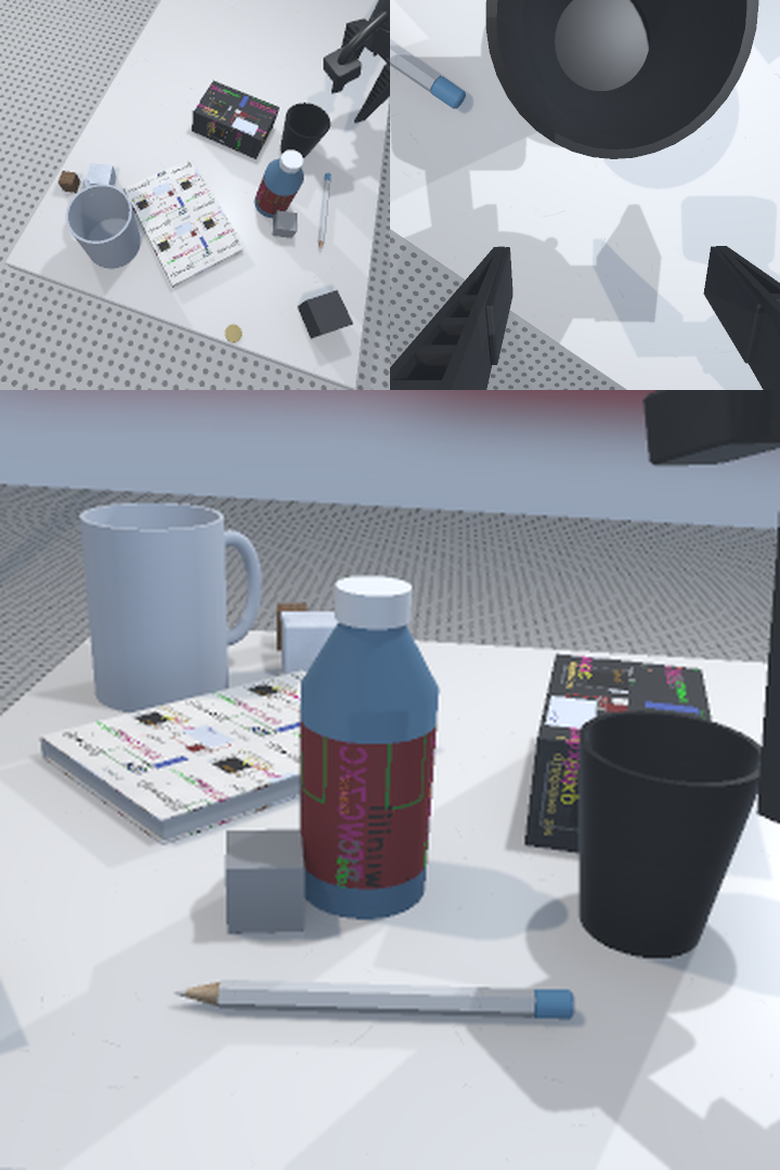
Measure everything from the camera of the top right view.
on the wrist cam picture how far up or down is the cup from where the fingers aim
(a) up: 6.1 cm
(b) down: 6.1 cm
a
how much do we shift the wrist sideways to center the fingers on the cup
Right: 1.2 cm.
